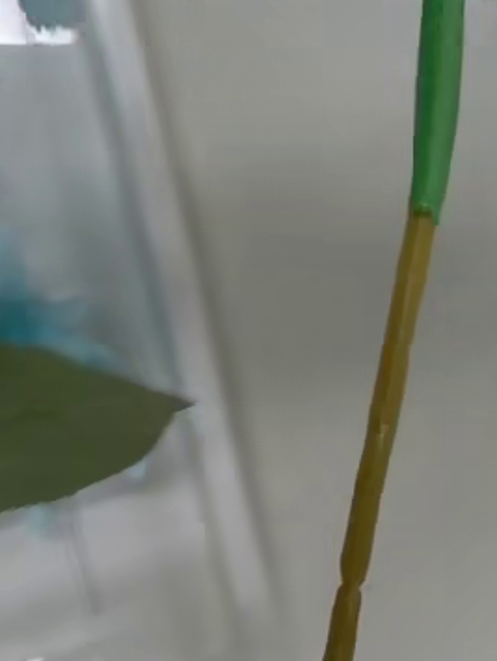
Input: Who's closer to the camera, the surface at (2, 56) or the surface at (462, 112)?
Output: surface at (2, 56)
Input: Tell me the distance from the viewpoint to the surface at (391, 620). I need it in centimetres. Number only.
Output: 34.7
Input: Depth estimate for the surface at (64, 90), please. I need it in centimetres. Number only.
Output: 30.5
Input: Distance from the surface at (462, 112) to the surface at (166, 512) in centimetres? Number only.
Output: 22.8
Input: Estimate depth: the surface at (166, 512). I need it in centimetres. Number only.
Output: 31.4
